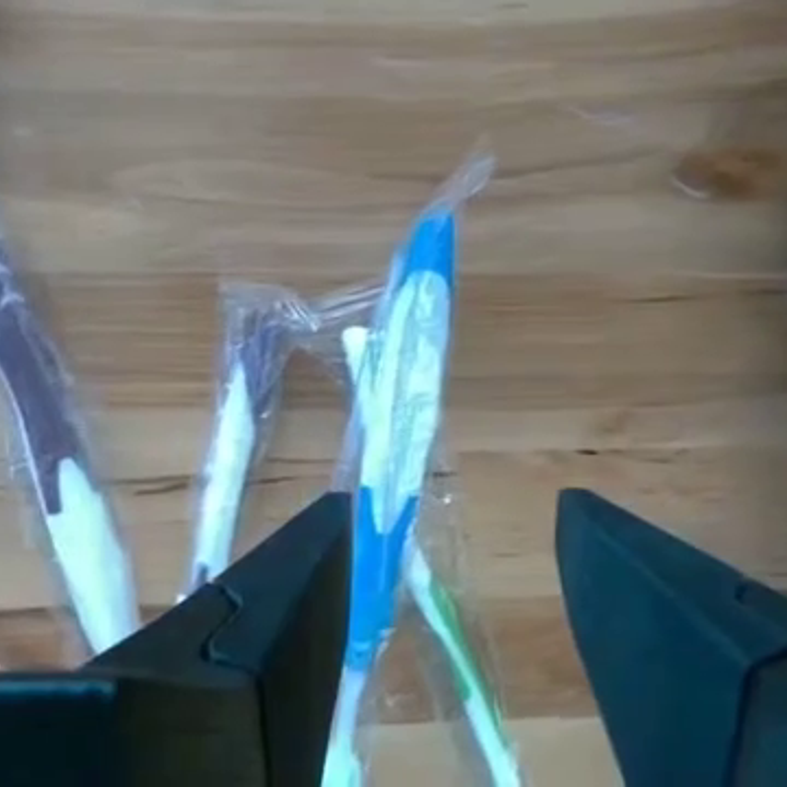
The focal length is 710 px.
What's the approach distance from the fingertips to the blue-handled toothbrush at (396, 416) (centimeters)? 4.8 centimeters
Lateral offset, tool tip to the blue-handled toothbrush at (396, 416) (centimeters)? Left 1.1 centimeters
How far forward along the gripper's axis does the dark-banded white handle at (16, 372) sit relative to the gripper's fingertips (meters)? 0.059 meters
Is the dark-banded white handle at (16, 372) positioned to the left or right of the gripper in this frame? Left
